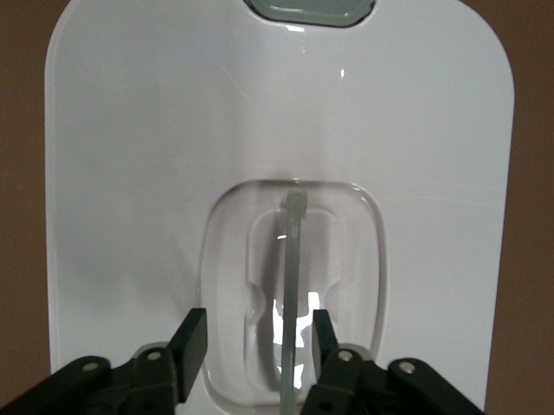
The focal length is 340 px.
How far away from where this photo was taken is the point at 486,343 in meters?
0.188

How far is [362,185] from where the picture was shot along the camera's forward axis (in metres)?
0.166

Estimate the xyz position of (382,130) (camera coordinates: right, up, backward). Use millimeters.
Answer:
(50, 40, -164)

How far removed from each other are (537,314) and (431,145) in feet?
0.409

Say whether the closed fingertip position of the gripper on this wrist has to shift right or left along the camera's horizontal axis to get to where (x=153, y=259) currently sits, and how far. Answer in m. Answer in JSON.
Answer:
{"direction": "left", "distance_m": 0.049}

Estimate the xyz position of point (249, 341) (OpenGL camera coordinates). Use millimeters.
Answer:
(-15, -65, -168)

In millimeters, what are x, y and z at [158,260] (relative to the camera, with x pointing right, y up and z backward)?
(-57, -23, -157)

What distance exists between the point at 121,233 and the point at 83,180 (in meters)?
0.029

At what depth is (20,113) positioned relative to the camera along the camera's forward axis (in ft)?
0.478

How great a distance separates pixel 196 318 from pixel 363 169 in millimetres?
105

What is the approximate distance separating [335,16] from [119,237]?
14.2 cm

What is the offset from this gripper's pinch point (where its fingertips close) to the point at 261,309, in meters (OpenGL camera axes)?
(0.002, 0.013, -0.002)

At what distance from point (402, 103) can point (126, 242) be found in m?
0.147

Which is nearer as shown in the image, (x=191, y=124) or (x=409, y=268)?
(x=191, y=124)

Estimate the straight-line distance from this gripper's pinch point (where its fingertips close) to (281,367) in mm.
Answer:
21

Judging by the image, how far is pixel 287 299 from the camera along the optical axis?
6.55 inches

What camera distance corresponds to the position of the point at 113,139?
0.487 feet

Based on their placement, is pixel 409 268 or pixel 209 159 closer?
pixel 209 159

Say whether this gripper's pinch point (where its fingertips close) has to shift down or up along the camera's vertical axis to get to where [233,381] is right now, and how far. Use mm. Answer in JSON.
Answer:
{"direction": "down", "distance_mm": 25}

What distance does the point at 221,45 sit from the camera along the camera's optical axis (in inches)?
5.87

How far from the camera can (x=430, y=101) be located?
0.544 ft

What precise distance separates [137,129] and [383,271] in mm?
138

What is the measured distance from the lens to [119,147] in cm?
14.9

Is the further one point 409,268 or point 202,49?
point 409,268

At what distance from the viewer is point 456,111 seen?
16.8 cm
